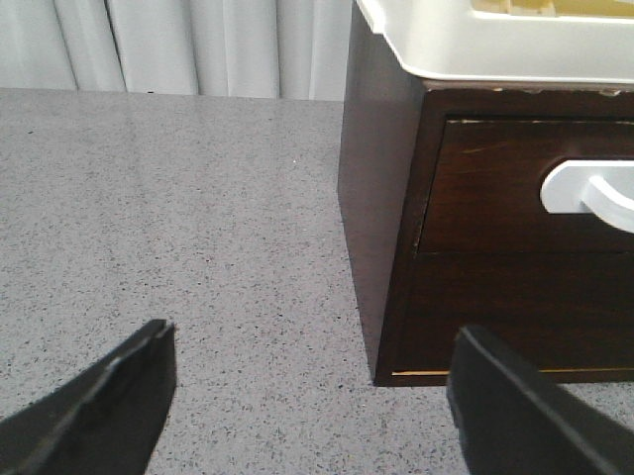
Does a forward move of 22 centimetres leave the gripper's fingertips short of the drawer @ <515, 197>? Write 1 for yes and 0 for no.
0
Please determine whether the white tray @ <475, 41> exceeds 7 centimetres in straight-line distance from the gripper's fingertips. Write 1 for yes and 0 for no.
1
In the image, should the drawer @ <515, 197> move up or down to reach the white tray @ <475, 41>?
Up.
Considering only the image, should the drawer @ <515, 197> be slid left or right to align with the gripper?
Left.
